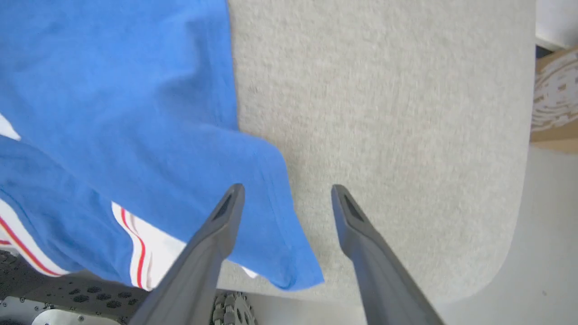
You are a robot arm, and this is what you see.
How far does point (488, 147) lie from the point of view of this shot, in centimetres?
About 20.7 centimetres.

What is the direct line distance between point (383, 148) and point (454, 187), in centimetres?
~8.1 centimetres

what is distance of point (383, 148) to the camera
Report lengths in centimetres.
Somewhere near 19.0 centimetres.

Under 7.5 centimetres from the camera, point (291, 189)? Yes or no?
No.

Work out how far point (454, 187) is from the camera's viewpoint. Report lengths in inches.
8.0 inches from the camera.

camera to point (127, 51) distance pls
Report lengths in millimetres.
Roughly 154 millimetres.

